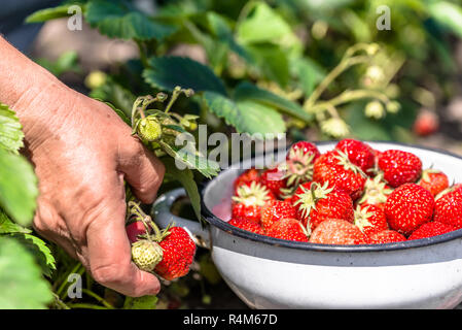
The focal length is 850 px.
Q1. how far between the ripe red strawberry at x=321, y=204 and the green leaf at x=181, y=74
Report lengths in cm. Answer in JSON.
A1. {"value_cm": 16.3}

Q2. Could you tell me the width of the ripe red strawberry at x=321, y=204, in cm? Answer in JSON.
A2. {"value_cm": 3.2}

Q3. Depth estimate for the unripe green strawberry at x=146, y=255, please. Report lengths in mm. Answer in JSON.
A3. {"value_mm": 416}

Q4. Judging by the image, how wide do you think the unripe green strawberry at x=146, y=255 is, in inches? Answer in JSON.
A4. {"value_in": 0.6}

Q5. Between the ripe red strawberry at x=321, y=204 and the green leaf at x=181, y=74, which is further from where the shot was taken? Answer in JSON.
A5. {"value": "green leaf"}

